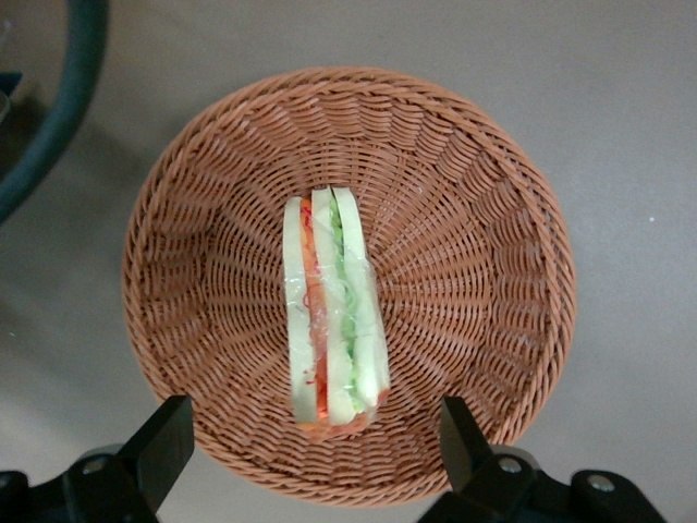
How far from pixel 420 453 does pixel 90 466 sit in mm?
246

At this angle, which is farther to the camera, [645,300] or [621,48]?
[645,300]

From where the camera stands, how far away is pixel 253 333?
1.066 feet

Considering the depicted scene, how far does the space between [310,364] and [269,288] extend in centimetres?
11.3

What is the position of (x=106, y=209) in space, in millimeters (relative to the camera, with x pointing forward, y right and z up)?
(331, -193, 45)

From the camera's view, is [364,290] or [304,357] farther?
[364,290]

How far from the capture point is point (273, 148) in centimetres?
29.3

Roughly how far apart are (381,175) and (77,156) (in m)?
0.24

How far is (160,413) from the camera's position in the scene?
0.13 meters

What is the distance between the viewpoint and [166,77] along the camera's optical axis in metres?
0.31

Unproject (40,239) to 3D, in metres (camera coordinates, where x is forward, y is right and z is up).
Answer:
(0.341, -0.253, 0.023)

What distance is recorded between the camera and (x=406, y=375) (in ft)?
1.04

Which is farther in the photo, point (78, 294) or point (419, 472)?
point (78, 294)

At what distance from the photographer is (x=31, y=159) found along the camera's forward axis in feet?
1.07

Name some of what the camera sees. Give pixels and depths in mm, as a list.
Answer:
- sandwich (333, 316): 227 mm

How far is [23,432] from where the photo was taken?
381 mm

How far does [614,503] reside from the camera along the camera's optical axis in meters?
0.09

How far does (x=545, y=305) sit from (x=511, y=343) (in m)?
0.04
